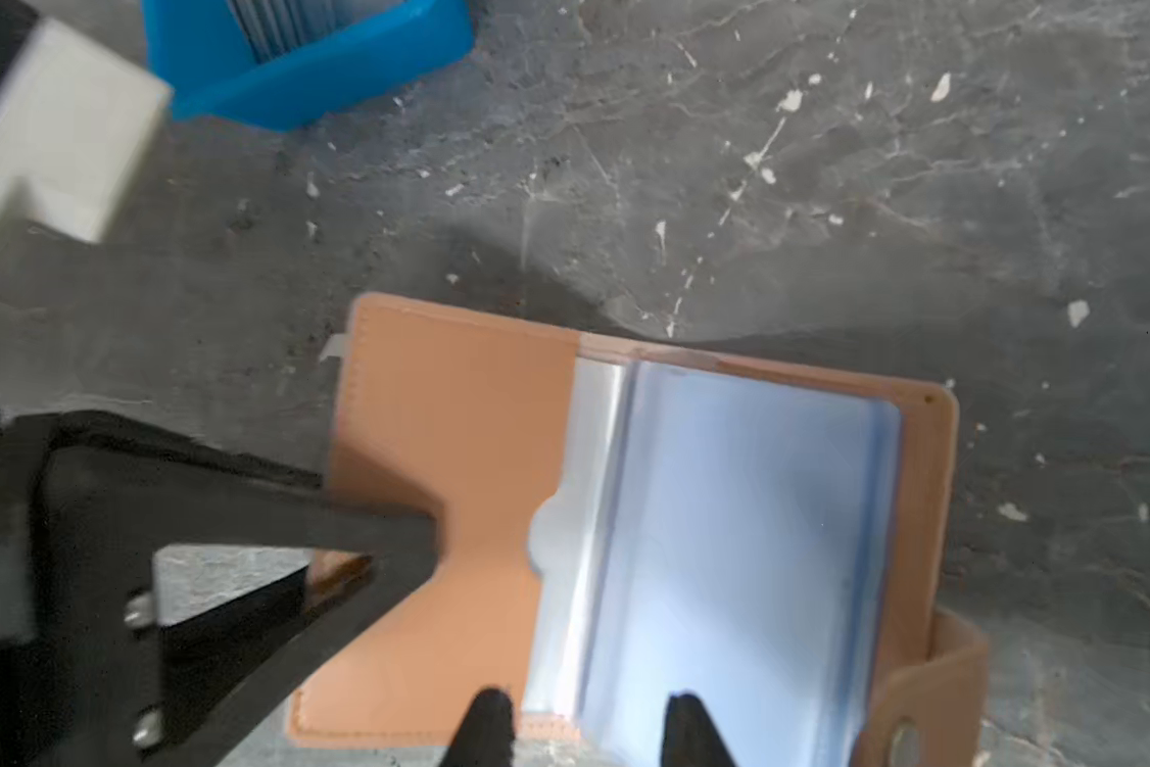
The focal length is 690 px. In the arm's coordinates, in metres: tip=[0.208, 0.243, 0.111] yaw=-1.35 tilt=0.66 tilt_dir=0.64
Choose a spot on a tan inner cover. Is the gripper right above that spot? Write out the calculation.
Tan inner cover: at (457, 379)
Spot straight below the gripper: (679, 593)
Error right in the picture ≈ -0.051 m
Error up in the picture ≈ 0.049 m
Picture right, in the arm's axes = (cos(yaw), sin(yaw)) = (cos(-1.35), sin(-1.35)) = (0.219, -0.976)
Picture up, in the arm's axes = (-sin(yaw), cos(yaw)) = (0.976, 0.219)
Move = error right × picture right + error up × picture up = -0.051 × (0.219, -0.976) + 0.049 × (0.976, 0.219) = (0.037, 0.061) m
Goal = tip + move = (0.208, 0.243) + (0.037, 0.061) = (0.245, 0.304) m
Length of the move = √(0.037² + 0.061²) = 0.071 m
Lined up (within 0.02 m)? 0.071 ≥ 0.02, so no
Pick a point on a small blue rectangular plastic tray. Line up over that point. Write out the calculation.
Small blue rectangular plastic tray: at (375, 56)
Spot straight below the gripper: (679, 593)
Error right in the picture ≈ -0.083 m
Error up in the picture ≈ 0.137 m
Picture right, in the arm's axes = (cos(yaw), sin(yaw)) = (cos(-1.35), sin(-1.35)) = (0.219, -0.976)
Picture up, in the arm's axes = (-sin(yaw), cos(yaw)) = (0.976, 0.219)
Move = error right × picture right + error up × picture up = -0.083 × (0.219, -0.976) + 0.137 × (0.976, 0.219) = (0.116, 0.111) m
Goal = tip + move = (0.208, 0.243) + (0.116, 0.111) = (0.324, 0.354) m
Length of the move = √(0.116² + 0.111²) = 0.161 m
Lined up before moving (within 0.02 m)? 0.161 ≥ 0.02, so no
